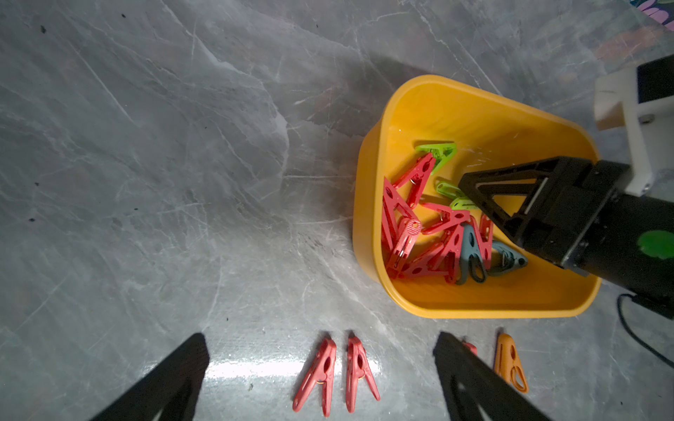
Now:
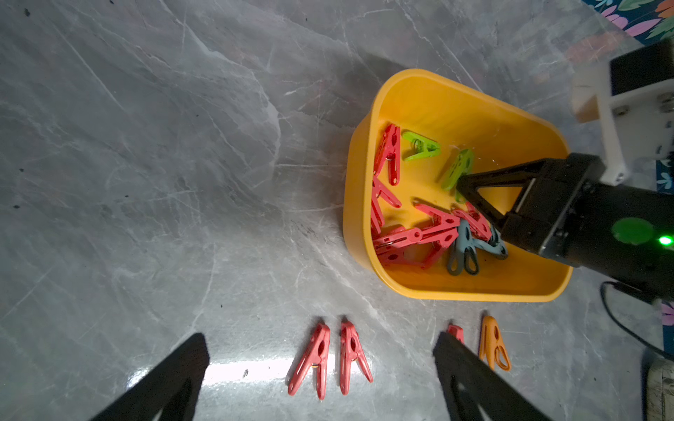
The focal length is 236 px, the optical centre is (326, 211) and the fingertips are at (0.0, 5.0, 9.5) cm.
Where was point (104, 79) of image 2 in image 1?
[115, 93]
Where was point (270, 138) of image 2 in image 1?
[278, 149]
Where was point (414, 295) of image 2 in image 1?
[423, 313]
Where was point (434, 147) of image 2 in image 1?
[450, 150]
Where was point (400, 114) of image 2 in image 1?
[412, 121]
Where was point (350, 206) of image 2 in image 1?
[359, 217]
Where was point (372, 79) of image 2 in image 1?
[384, 85]
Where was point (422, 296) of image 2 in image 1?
[433, 315]
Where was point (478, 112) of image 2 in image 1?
[496, 116]
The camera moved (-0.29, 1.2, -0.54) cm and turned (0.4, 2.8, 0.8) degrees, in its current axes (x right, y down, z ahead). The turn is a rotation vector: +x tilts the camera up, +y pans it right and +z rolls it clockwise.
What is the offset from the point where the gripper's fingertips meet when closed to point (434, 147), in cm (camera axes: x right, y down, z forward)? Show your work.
In image 1: (450, 150)
Lens distortion: small
Without the rotation = (450, 150) rotated by (-0.4, -2.8, -0.8) degrees = (435, 152)
Shift in y = 152 - 147 = 5 px, too small to triangulate
Depth ~ 25.9 cm
Right of the camera ~ 11.9 cm
Down from the camera ~ -6.6 cm
From the fingertips = (right, down, depth) - fingertips = (11.9, -6.6, 25.9) - (0.0, 5.0, 9.5) = (11.9, -11.6, 16.4) cm
Would closing now pinch that exact spot? no
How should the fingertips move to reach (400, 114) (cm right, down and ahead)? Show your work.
In image 1: (412, 121)
Lens distortion: small
Without the rotation = (412, 121) rotated by (-0.4, -2.8, -0.8) degrees = (398, 123)
Shift in y = 123 - 114 = 9 px, too small to triangulate
Depth ~ 23.2 cm
Right of the camera ~ 7.3 cm
Down from the camera ~ -8.9 cm
From the fingertips = (right, down, depth) - fingertips = (7.3, -8.9, 23.2) - (0.0, 5.0, 9.5) = (7.3, -13.9, 13.7) cm
Would closing now pinch that exact spot? no
